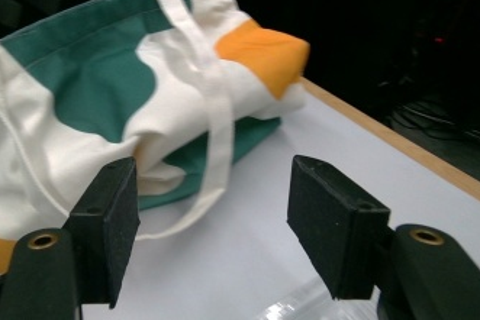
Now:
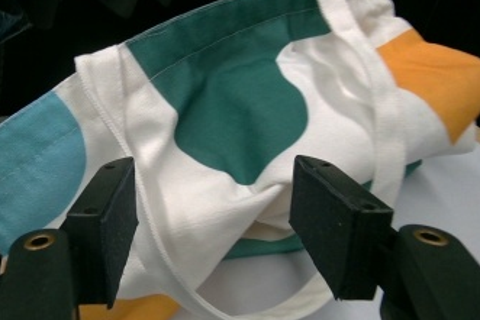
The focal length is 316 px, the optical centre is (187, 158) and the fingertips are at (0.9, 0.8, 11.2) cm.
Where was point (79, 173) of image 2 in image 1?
out of view
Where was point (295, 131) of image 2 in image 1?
[145, 96]
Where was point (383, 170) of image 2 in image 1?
[215, 118]
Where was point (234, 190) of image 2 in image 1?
[104, 145]
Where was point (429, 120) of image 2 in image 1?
[251, 81]
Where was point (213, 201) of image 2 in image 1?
[87, 154]
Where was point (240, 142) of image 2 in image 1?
[110, 112]
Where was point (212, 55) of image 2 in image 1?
[82, 49]
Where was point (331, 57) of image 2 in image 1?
[182, 43]
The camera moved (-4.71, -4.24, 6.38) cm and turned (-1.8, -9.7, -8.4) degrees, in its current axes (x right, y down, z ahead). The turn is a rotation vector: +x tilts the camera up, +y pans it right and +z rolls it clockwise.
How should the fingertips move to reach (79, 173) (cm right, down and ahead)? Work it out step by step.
In image 1: out of view, so can't triangulate
Depth ≈ 17.4 cm
Right of the camera = (x − centre x) × depth ÷ focal length = (79 − 187) × 17.4 ÷ 316 = -5.9 cm
Down from the camera = (y − centre y) × depth ÷ focal length = (173 − 158) × 17.4 ÷ 316 = 0.8 cm
From the fingertips = (right, down, depth) − fingertips = (-5.9, 0.8, 17.4) − (0.9, 0.8, 11.2) = (-6.8, 0.0, 6.2) cm
Between the fingers? no
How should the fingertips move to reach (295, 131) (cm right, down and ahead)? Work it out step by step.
In image 1: (145, 96)
Lens distortion: small
With the camera's turn undone = (145, 96) rotated by (1.8, 9.7, 8.4) degrees = (209, 84)
Shift in x = 209 − 295 = -86 px
Pixels from centre = 209 − 187 = 22 px
Depth = (focal length × move right − pixels from centre × move ahead) ÷ shift = (316 × (-4.71) − 22 × 6.38) ÷ (-86) = (-1488.36 − 140.36) ÷ (-86) = -1628.72 ÷ (-86) = 18.9 cm
Right of the camera = (x − centre x) × depth ÷ focal length = (295 − 187) × 18.9 ÷ 316 = 6.5 cm
Down from the camera = (y − centre y) × depth ÷ focal length = (131 − 158) × 18.9 ÷ 316 = -1.6 cm
From the fingertips = (right, down, depth) − fingertips = (6.5, -1.6, 18.9) − (0.9, 0.8, 11.2) = (5.6, -2.4, 7.7) cm
Between the fingers? no
